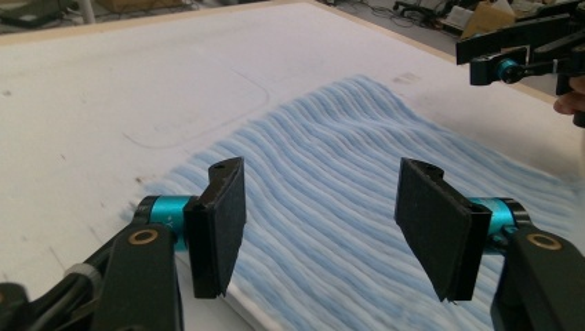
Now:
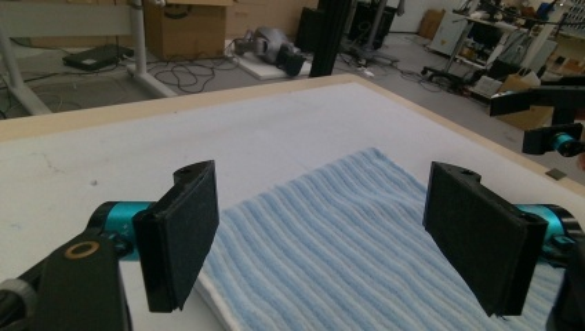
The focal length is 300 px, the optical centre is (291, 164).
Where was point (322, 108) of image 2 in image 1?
[265, 25]
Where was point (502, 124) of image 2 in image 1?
hidden
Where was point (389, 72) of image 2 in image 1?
[360, 10]
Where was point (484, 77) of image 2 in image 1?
[456, 7]
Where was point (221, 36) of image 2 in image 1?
out of view
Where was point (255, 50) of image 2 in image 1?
out of view
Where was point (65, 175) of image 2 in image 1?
out of view
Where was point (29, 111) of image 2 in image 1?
out of view
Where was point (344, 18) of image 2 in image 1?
out of view
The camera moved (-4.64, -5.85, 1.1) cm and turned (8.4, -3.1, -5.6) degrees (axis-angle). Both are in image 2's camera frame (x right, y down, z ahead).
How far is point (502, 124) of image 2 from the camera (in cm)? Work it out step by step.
Same point in image 1: hidden, so can't triangulate
Estimated depth ~ 258.0 cm
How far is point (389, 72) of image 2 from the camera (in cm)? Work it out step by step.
Same point in image 1: (360, 10)
Lens distortion: small
Without the rotation = (360, 10) rotated by (-8.4, 3.1, 5.6) degrees = (385, 68)
Disparity in x = 385 - 389 = -4 px, too small to triangulate
Estimated depth ~ 324.4 cm
